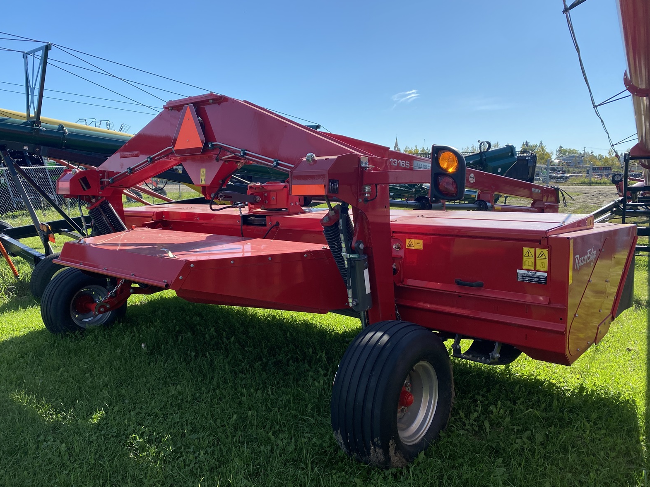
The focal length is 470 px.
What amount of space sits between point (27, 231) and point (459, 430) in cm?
715

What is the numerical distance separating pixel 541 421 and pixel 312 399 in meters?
1.49

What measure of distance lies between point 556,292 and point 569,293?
0.24 feet

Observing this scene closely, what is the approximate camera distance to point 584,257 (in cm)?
284

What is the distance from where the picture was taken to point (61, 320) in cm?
430

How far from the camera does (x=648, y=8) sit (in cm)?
378

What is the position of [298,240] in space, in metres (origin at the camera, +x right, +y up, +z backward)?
(-0.22, 0.03, -3.97)

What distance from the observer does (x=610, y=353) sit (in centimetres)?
419

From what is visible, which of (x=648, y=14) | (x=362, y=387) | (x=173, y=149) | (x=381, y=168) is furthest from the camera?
(x=648, y=14)

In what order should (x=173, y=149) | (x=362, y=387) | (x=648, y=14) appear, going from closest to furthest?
(x=362, y=387)
(x=173, y=149)
(x=648, y=14)

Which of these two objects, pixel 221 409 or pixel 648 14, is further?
pixel 648 14

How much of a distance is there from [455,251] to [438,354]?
683 mm

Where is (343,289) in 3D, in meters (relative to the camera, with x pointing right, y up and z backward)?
(0.13, -0.31, -3.19)

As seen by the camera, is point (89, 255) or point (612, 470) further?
point (89, 255)

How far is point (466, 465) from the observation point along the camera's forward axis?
253cm

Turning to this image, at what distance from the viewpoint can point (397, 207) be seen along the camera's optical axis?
861cm

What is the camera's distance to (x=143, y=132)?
11.7 ft

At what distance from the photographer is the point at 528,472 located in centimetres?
253

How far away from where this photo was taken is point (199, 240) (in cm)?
332

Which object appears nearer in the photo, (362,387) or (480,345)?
(362,387)

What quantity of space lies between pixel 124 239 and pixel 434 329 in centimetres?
229

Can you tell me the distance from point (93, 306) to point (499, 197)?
26.6 ft

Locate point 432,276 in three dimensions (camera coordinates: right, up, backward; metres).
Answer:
(0.71, -0.22, -3.09)
